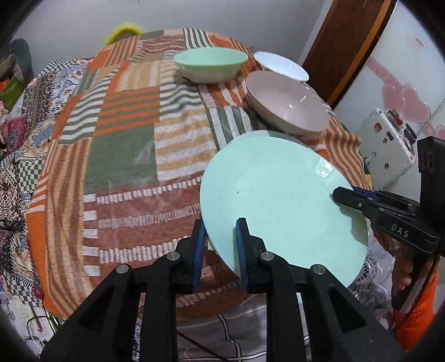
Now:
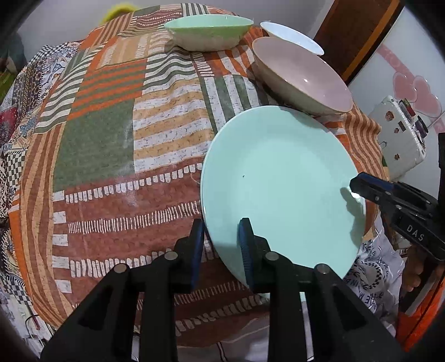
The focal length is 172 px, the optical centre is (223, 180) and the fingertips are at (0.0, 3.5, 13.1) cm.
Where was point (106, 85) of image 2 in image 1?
[127, 109]
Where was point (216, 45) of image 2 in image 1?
[217, 79]
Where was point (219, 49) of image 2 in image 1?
[220, 82]
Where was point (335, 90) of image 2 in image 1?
[315, 113]
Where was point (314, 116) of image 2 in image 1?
[297, 136]
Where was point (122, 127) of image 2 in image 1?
[146, 145]
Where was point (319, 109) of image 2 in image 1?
[300, 131]
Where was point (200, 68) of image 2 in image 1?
[205, 100]
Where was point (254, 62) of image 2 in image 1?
[248, 94]
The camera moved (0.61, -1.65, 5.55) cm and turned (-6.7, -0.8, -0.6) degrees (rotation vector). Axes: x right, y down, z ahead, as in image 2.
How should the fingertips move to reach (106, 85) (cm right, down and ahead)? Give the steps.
In image 1: (127, 109)
Lens distortion: too large to triangulate
Depth ≈ 17.5 cm
Right of the camera ≈ -16.6 cm
Down from the camera ≈ -13.5 cm
From the fingertips = (right, down, depth) − fingertips = (-16.6, -13.5, 17.5) − (0.0, 3.5, 13.1) = (-16.6, -17.0, 4.4) cm
Between the fingers? no
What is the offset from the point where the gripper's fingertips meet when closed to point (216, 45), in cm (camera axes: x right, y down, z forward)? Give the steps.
In image 1: (217, 79)
Lens distortion: too large to triangulate
Depth ≈ 19.3 cm
Right of the camera ≈ -1.0 cm
Down from the camera ≈ -19.5 cm
From the fingertips = (right, down, depth) − fingertips = (-1.0, -19.5, 19.3) − (0.0, 3.5, 13.1) = (-1.0, -23.0, 6.2) cm
Between the fingers? no
